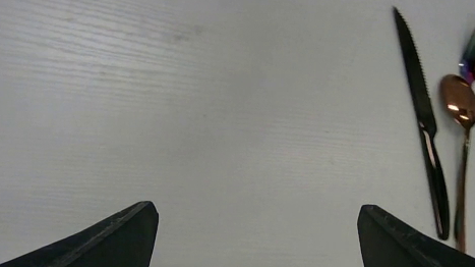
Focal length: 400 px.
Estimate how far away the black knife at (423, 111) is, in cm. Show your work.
True size ≈ 20.0 cm
Edges: (405, 21), (448, 236)
Apparent size = √((448 - 405)² + (236 - 21)²) = 219 px
Depth = focal length × true size / apparent size = 400 × 20.0 / 219 = 36.5 cm
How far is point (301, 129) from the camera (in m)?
0.323
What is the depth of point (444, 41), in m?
0.371
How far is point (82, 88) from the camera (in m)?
0.270
